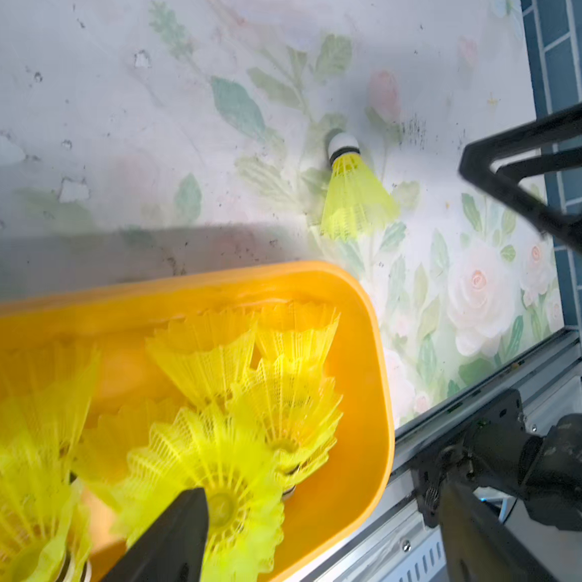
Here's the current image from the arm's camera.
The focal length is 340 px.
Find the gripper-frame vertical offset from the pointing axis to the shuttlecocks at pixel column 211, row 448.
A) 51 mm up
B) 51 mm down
B

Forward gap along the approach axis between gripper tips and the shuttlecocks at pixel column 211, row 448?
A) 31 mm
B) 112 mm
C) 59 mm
C

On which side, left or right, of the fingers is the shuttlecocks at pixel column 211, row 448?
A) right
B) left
B

